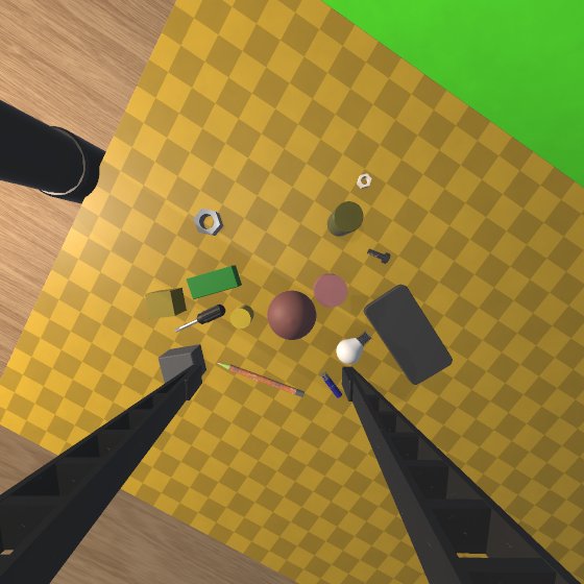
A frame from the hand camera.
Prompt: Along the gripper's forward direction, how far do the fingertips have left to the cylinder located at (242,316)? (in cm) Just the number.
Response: 20.9

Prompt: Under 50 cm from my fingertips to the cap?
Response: Yes.

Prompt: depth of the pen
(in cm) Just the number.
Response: 36.8

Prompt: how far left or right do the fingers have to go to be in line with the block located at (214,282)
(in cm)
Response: left 9.7

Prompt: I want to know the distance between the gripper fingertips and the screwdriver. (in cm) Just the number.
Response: 24.7

